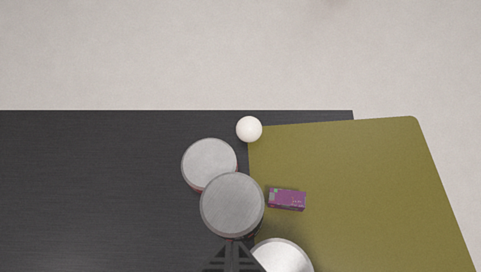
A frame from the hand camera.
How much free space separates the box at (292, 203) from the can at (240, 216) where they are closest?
1.0cm
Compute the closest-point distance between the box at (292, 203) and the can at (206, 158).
5.6cm
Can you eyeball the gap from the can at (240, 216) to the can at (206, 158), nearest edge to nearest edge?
0.8cm
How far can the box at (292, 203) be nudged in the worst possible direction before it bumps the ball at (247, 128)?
8.2cm
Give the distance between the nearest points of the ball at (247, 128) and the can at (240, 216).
7.9cm
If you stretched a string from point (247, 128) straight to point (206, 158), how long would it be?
7.8cm
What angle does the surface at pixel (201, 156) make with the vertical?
90°
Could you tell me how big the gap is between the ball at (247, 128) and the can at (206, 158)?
2.3cm
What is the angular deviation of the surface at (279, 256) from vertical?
90°
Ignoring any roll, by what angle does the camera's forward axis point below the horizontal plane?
64°
